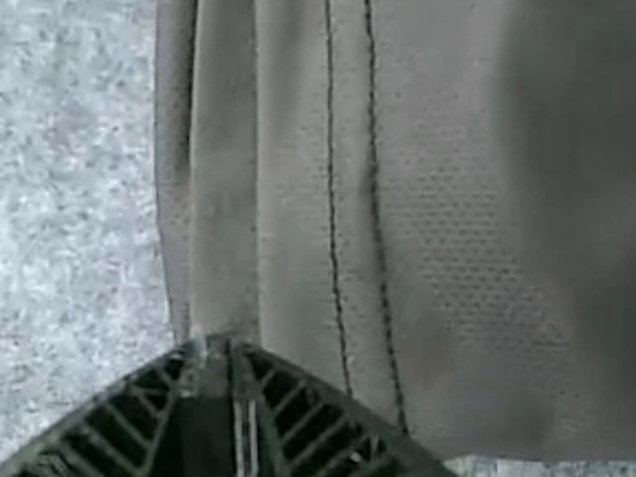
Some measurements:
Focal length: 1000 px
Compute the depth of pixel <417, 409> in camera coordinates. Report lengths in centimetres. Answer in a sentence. Pixel <417, 409> has a depth from the camera of 15.3 cm.
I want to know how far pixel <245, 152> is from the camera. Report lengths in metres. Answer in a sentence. Pixel <245, 152> sits 0.150 m from the camera.
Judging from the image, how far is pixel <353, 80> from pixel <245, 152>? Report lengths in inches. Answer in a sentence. The real-world distance between pixel <353, 80> and pixel <245, 152> is approximately 0.8 in.
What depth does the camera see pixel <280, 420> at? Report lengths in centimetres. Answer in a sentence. Measured from the camera, pixel <280, 420> is 10.9 cm away.
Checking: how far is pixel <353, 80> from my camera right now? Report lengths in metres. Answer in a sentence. Pixel <353, 80> has a depth from the camera of 0.147 m.
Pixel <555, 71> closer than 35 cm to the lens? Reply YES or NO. YES
